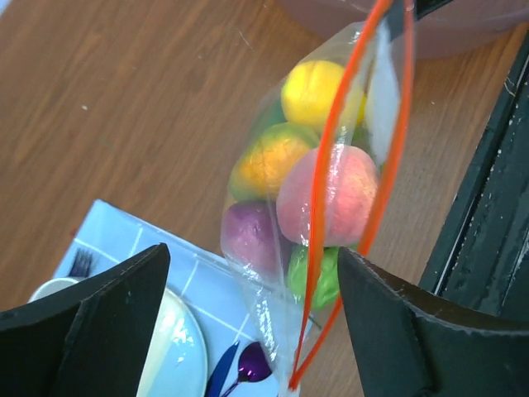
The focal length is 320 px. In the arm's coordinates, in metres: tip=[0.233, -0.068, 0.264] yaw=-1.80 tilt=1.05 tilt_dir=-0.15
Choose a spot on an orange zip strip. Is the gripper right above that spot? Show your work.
Orange zip strip: at (316, 237)
Spot straight below the gripper: (286, 263)
Offset right in the image ≈ 0.031 m
Offset up in the image ≈ 0.010 m
Image right, in the arm's axes = (cos(yaw), sin(yaw)) = (cos(-1.80), sin(-1.80)) = (-0.227, -0.974)
Image up, in the arm's axes = (-sin(yaw), cos(yaw)) = (0.974, -0.227)
Move = offset right * image right + offset up * image up = 0.031 * (-0.227, -0.974) + 0.010 * (0.974, -0.227) = (0.003, -0.032) m
Goal = tip + move = (0.233, -0.068) + (0.003, -0.032) = (0.236, -0.100) m
Distance to move = sqrt(0.003^2 + (-0.032)^2) = 0.032 m
Lined up (within 0.02 m)? 0.032 >= 0.02, so no
